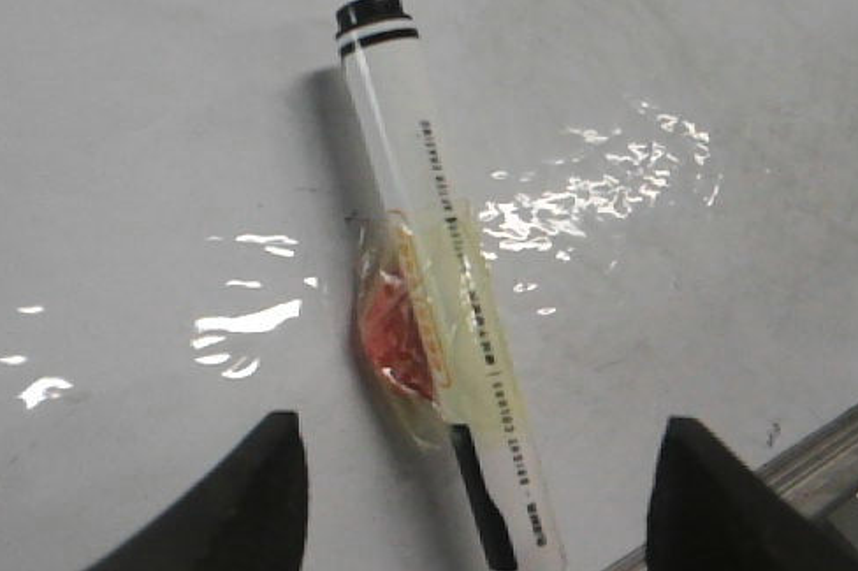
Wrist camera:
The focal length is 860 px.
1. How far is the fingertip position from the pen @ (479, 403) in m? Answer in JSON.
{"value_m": 0.046}
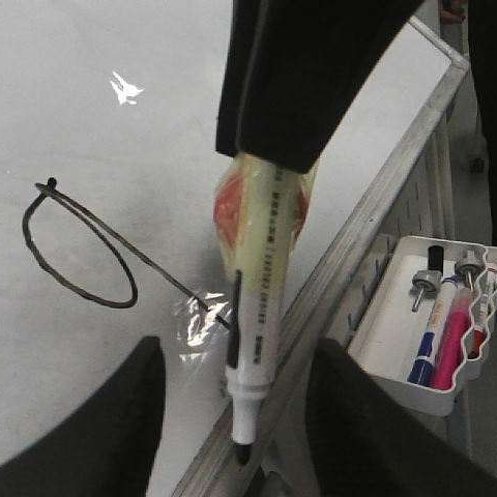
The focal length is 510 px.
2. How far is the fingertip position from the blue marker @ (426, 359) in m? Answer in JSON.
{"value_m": 0.359}
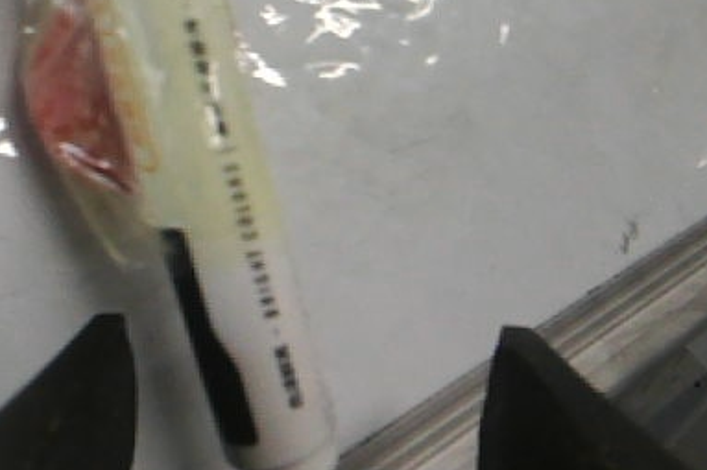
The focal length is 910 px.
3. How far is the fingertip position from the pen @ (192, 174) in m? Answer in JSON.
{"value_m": 0.032}
